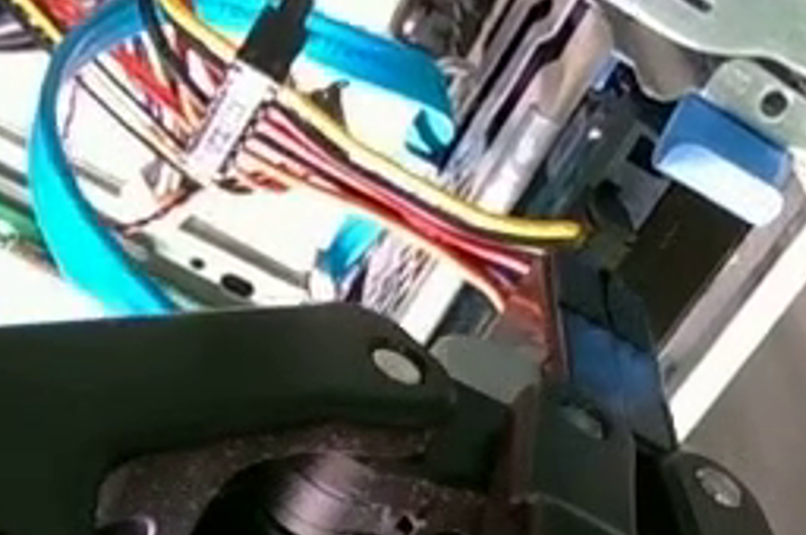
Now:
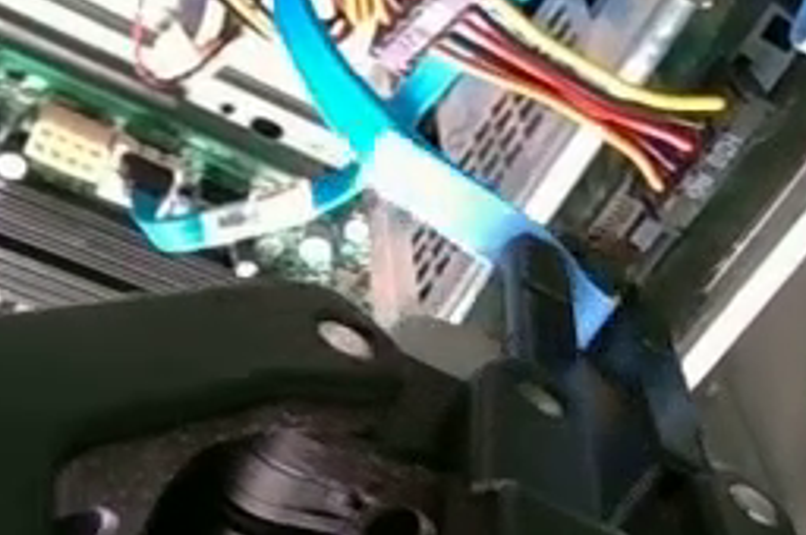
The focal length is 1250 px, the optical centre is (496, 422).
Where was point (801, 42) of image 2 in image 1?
[664, 164]
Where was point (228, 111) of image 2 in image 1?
[197, 266]
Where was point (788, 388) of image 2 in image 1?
out of view
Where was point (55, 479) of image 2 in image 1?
on the gripper
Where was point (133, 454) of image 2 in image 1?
on the gripper
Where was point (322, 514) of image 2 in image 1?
moved
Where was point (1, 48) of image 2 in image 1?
out of view
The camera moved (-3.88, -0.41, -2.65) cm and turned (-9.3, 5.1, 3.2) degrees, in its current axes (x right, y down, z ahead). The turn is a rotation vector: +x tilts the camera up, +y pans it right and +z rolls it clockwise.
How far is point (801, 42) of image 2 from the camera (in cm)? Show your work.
In image 1: (664, 164)
Lens distortion: small
Without the rotation = (664, 164) rotated by (9.3, -5.1, -3.2) degrees = (536, -60)
Parallax in x = 536 - 801 = -265 px
Pixels from centre = 536 - 496 = 40 px
Depth = (focal length * move right - pixels from centre * move ahead) / parallax = (1250 * (-3.88) - 40 * (-2.65)) / (-265) = (-4850 - (-106)) / (-265) = -4744 / (-265) = 17.9 cm
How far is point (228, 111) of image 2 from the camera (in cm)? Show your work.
In image 1: (197, 266)
Lens distortion: small
Without the rotation = (197, 266) rotated by (9.3, -5.1, -3.2) degrees = (49, 68)
Parallax in x = 49 - 228 = -179 px
Pixels from centre = 49 - 496 = -447 px
Depth = (focal length * move right - pixels from centre * move ahead) / parallax = (1250 * (-3.88) - (-447) * (-2.65)) / (-179) = (-4850 - 1184.55) / (-179) = -6034.55 / (-179) = 33.7 cm
